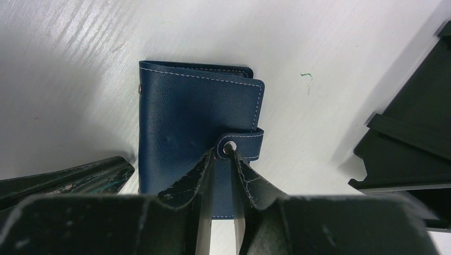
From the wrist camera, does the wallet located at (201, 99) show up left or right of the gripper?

Horizontally, the wallet located at (201, 99) is offset from the gripper to the left.

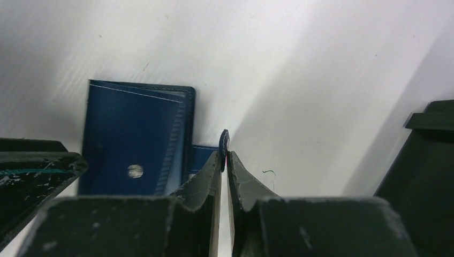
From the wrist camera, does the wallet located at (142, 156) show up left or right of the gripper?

Horizontally, the wallet located at (142, 156) is offset from the gripper to the left.

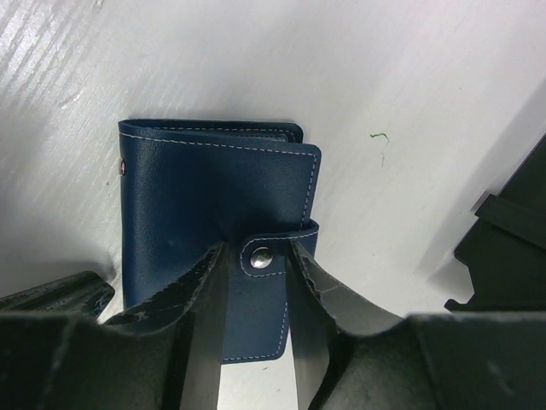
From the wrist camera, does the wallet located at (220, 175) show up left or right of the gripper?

Horizontally, the wallet located at (220, 175) is offset from the gripper to the left.

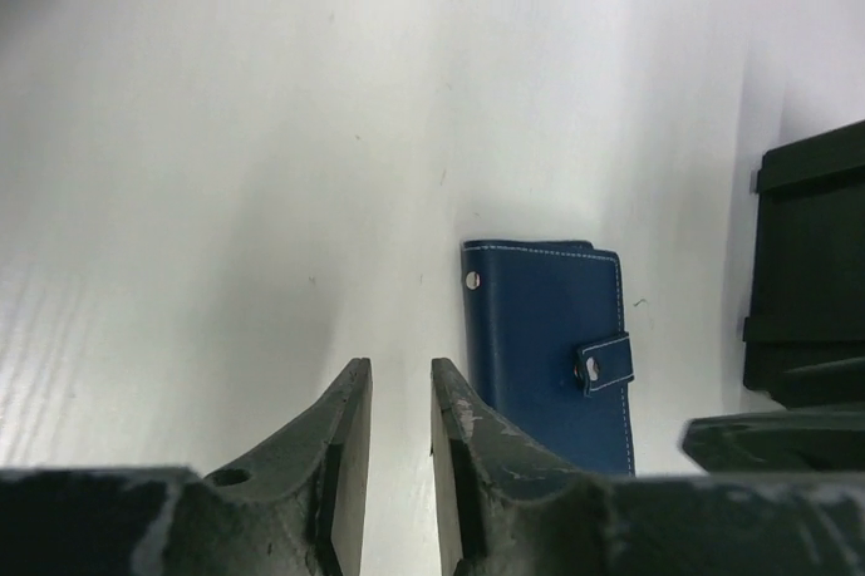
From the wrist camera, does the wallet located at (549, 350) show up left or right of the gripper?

Horizontally, the wallet located at (549, 350) is offset from the gripper to the right.

